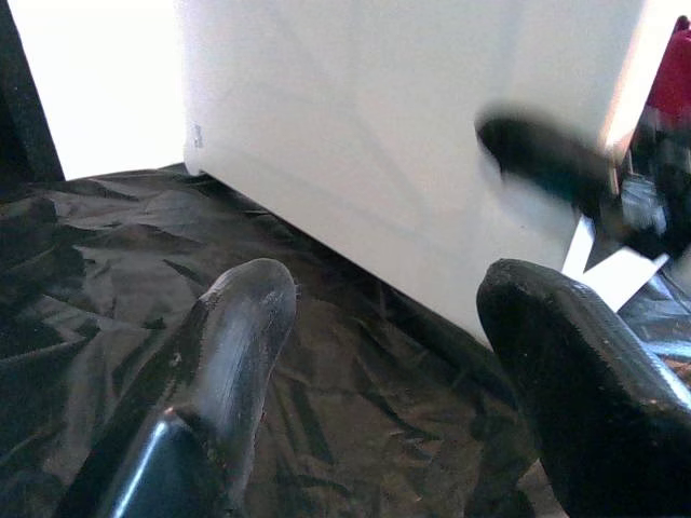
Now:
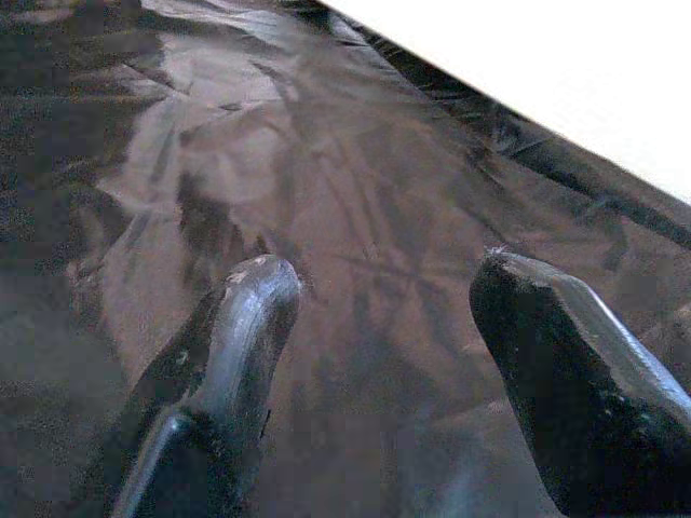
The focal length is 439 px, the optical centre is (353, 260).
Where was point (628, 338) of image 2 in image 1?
on the gripper
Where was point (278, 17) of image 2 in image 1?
[185, 196]
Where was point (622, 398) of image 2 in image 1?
on the gripper
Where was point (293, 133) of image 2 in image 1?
hidden
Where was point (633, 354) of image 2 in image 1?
on the gripper
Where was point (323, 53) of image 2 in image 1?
[231, 232]
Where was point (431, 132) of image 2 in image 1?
[331, 308]
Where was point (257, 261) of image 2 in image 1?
on the gripper
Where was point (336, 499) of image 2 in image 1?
out of view
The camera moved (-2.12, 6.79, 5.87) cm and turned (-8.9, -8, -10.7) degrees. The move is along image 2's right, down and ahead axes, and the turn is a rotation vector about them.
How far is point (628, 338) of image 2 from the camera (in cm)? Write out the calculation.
Same point in image 1: it moves with the camera, so can't triangulate
Depth: about 6.4 cm
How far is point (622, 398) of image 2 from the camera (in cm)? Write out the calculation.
Same point in image 1: it moves with the camera, so can't triangulate
Depth: about 5.8 cm
